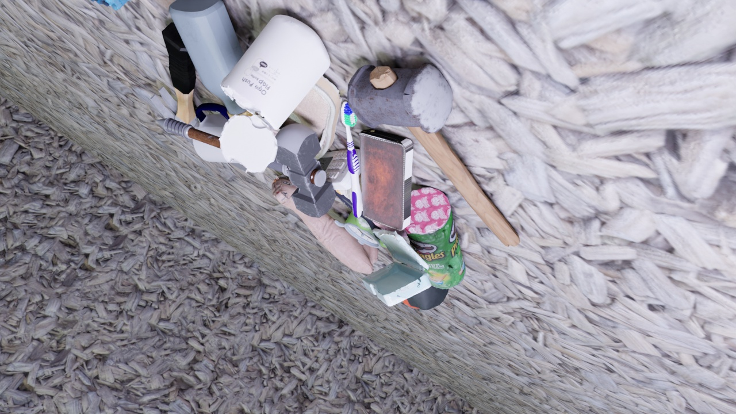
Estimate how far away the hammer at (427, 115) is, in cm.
59.7
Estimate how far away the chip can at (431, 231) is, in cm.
79.8
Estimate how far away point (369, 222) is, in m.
0.866
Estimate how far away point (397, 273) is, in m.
0.729
